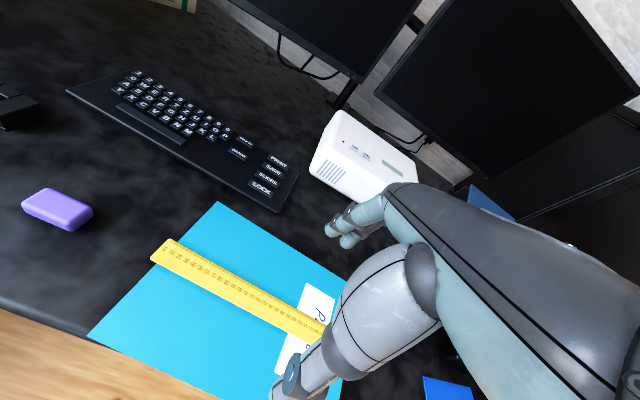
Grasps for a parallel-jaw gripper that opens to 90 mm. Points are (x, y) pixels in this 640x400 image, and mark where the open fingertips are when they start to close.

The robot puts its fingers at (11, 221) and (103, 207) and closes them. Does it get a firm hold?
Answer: Yes

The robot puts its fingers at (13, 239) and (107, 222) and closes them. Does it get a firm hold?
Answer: No

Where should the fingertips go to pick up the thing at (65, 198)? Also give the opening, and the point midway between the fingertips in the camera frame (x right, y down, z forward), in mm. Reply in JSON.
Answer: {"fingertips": [[36, 230], [83, 197]], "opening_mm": 53, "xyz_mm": [-300, 15, 261]}

